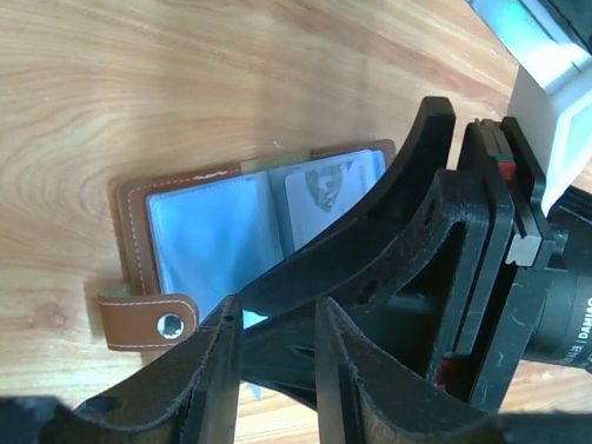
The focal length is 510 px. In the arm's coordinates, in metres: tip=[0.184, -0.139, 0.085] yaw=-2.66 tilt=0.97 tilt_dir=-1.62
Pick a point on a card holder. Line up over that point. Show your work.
Card holder: pixel (223, 211)
Where the gripper would land: (171, 273)
Error right in the picture ≈ 0.024 m
Error up in the picture ≈ 0.025 m
Picture right, in the arm's axes = (cos(yaw), sin(yaw)) = (cos(-2.66), sin(-2.66)) = (-0.886, -0.463)
Picture up, in the arm's axes = (-sin(yaw), cos(yaw)) = (0.463, -0.886)
Move = error right × picture right + error up × picture up = 0.024 × (-0.886, -0.463) + 0.025 × (0.463, -0.886) = (-0.010, -0.033) m
Goal = tip + move = (0.184, -0.139) + (-0.010, -0.033) = (0.174, -0.172) m
Distance to move = √((-0.010)² + (-0.033)²) = 0.034 m
Lined up before moving (within 0.02 m)? 0.034 ≥ 0.02, so no
